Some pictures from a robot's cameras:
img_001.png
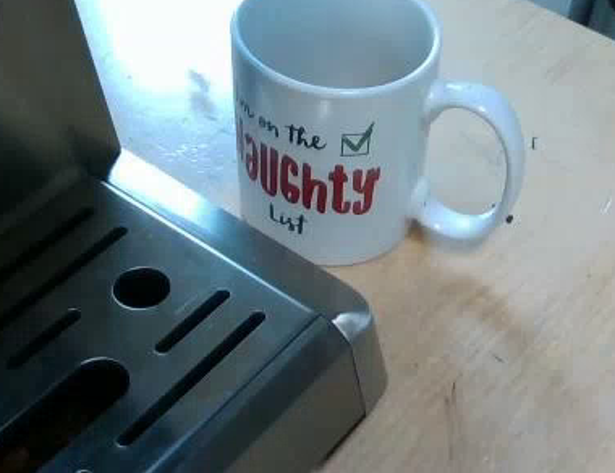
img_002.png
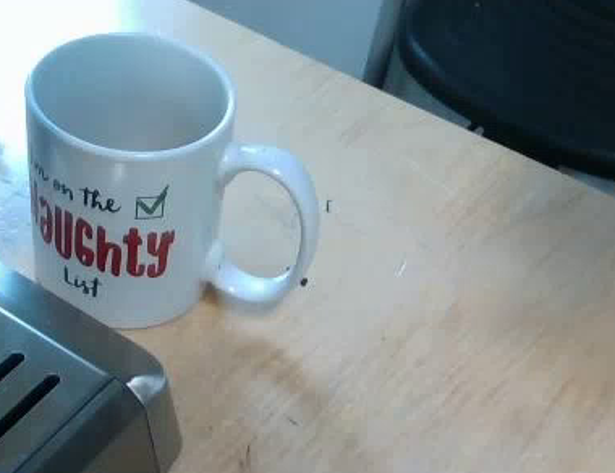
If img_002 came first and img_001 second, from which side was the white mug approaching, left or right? Left
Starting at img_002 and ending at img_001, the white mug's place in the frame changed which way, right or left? Right
